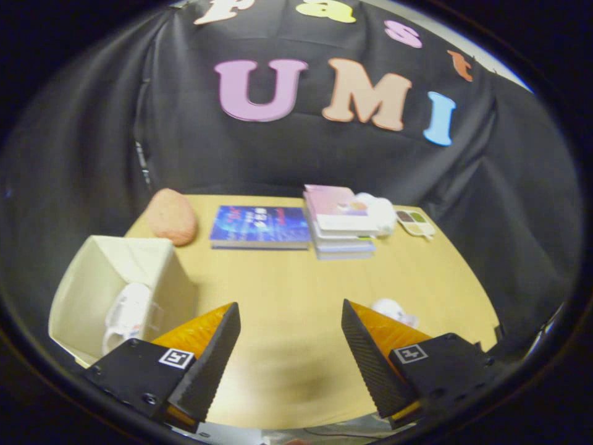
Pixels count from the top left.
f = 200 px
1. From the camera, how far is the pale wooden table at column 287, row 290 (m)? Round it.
0.42 m from the camera.
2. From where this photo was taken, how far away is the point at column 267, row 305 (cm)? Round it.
About 38 cm.
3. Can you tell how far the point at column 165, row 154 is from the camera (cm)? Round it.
68 cm from the camera.
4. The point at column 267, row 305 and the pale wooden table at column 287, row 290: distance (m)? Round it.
Close to 0.06 m.
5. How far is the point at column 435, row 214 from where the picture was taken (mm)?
About 914 mm.
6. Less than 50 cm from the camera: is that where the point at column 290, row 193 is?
no
